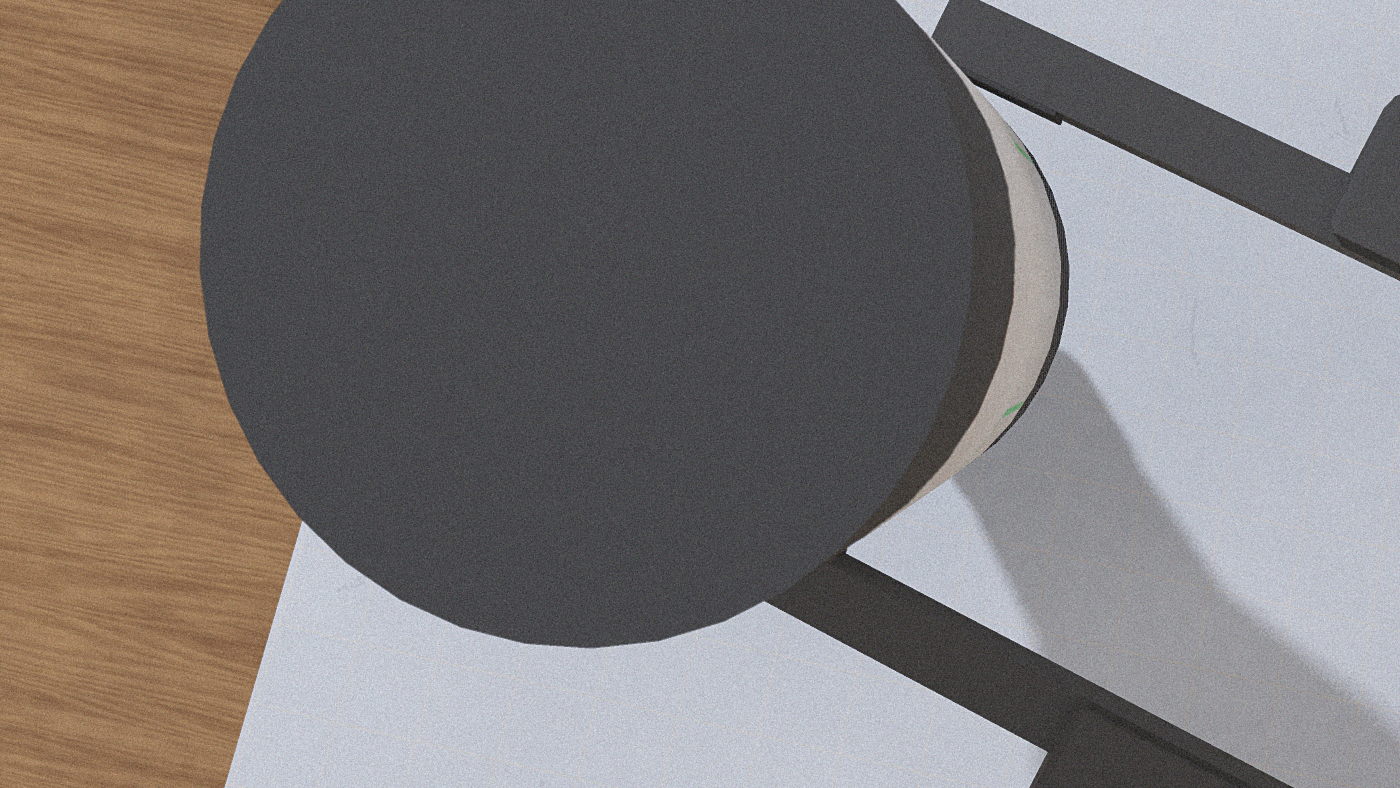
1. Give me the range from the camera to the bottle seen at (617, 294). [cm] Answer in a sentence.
The z-distance from the camera to the bottle seen at (617, 294) is 16.4 centimetres.
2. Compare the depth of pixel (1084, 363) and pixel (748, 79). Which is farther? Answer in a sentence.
For pixel (1084, 363) versus pixel (748, 79), the deeper object is pixel (1084, 363).
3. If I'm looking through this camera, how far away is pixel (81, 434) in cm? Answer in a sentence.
The camera's distance to pixel (81, 434) comes out to 125.4 centimetres.
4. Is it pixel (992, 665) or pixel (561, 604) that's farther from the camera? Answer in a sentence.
Depth comparison of pixel (992, 665) and pixel (561, 604): the farther is pixel (992, 665).
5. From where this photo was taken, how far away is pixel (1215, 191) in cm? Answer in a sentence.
The camera depth at pixel (1215, 191) is 26.9 centimetres.
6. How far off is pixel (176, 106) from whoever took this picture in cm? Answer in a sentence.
Pixel (176, 106) sits 131.4 centimetres from the camera.
